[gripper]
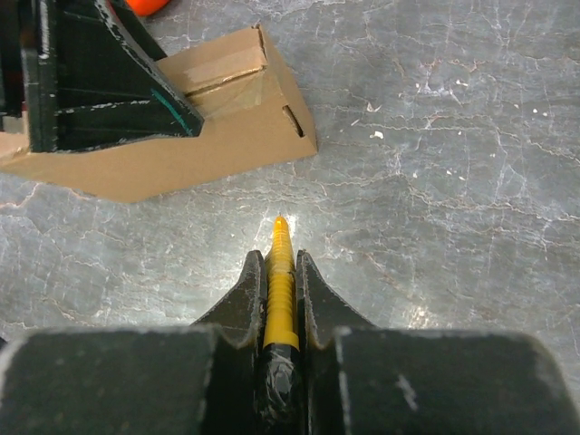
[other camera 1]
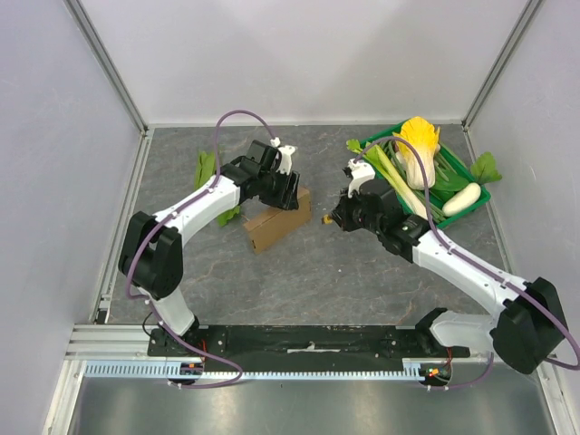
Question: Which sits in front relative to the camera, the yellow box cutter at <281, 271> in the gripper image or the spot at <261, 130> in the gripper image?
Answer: yellow box cutter at <281, 271> in the gripper image

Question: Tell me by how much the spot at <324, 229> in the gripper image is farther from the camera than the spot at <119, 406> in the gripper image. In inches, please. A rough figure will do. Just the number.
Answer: 11

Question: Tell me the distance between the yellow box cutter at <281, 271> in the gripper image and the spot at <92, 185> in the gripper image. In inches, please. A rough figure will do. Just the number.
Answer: 9

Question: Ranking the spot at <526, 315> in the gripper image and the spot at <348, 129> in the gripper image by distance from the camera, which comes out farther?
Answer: spot at <348, 129> in the gripper image

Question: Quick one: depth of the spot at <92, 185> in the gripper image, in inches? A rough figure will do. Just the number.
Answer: 11

